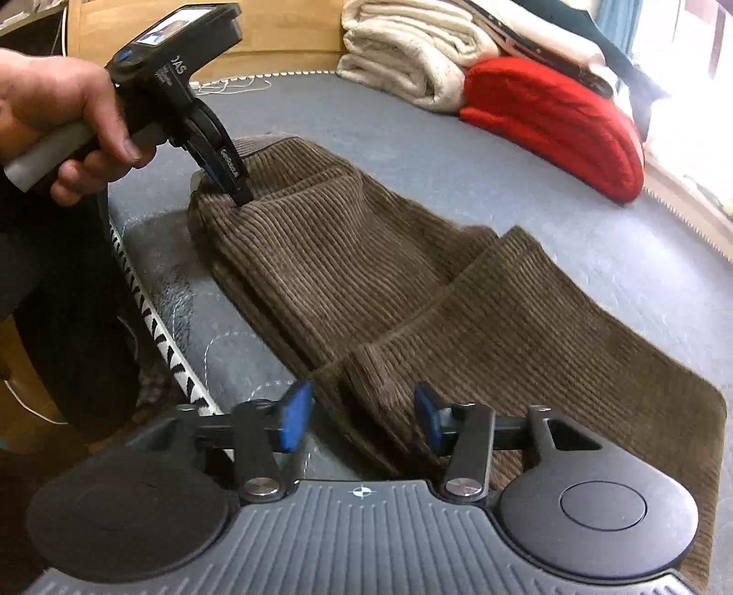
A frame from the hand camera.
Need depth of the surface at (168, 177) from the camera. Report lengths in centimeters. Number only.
37.8
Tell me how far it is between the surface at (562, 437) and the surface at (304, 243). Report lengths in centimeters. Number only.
23.2
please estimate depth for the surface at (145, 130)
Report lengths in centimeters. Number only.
17.7
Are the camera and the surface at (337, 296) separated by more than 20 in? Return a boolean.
false
